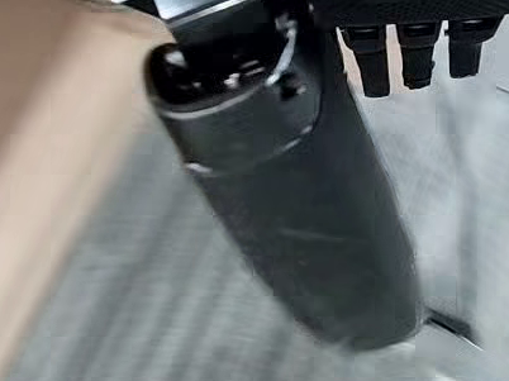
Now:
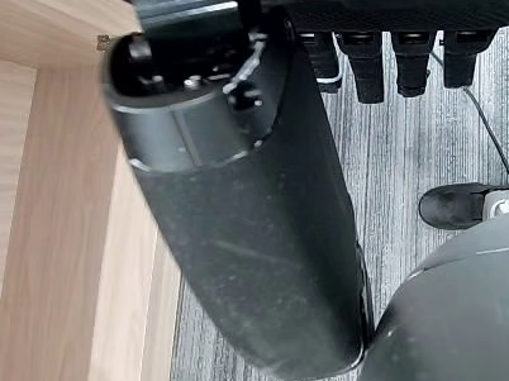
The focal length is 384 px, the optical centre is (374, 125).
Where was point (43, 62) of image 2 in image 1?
out of view
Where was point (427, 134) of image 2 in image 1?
hidden
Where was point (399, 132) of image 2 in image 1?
hidden
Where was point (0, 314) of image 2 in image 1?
out of view
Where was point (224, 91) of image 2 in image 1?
moved
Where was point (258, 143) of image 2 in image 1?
on the gripper
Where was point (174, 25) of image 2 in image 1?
on the gripper
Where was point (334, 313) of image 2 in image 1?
on the gripper
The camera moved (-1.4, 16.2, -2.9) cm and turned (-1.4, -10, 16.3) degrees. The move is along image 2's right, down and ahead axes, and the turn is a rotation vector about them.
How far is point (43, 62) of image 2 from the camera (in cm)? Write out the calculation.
Match in image 1: out of view, so can't triangulate
Estimated depth ≈ 54.5 cm
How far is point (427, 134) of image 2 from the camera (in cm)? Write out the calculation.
Match in image 1: hidden, so can't triangulate
Estimated depth ≈ 60.0 cm
